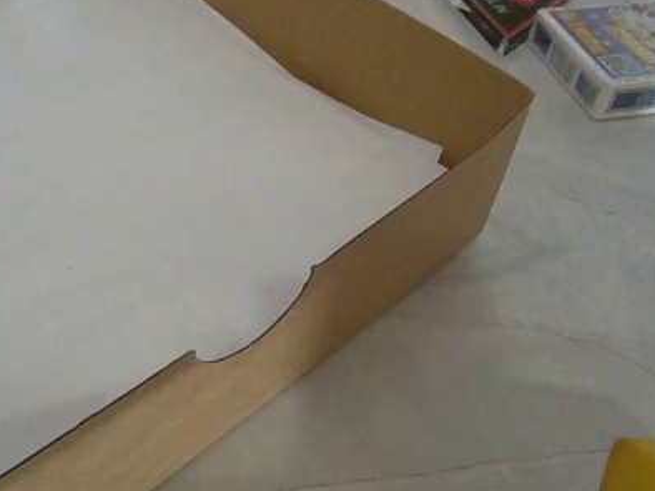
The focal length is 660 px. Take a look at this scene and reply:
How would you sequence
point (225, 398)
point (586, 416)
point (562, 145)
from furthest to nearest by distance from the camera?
point (562, 145) → point (586, 416) → point (225, 398)

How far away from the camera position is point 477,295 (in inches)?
8.19

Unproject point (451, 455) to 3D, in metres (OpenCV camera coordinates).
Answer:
(0.031, 0.054, 0.172)

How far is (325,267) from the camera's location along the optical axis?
143mm

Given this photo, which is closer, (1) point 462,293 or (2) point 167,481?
(2) point 167,481

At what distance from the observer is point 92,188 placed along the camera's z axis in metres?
0.21

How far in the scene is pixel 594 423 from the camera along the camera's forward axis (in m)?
0.18

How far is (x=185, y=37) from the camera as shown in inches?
10.76

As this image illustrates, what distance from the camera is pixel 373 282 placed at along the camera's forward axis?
0.17 m

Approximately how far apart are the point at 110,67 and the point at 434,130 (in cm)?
13.0

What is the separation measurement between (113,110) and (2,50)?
2.40 inches

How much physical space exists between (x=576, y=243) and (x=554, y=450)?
78 millimetres

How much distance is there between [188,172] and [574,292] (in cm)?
13.0

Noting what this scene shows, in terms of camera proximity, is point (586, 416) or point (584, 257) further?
point (584, 257)

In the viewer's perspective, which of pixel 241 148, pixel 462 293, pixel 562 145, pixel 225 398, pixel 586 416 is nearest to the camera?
pixel 225 398

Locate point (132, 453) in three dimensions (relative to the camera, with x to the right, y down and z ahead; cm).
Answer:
(-4.1, 4.3, 13.4)

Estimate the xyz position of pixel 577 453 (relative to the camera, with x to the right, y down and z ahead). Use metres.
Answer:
(0.064, 0.054, 0.176)

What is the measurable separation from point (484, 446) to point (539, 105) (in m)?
0.16

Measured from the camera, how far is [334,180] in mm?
224

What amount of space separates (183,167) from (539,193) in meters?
0.13

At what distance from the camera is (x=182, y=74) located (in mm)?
256

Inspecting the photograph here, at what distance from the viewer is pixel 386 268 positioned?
0.571 ft

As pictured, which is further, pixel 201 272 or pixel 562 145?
pixel 562 145
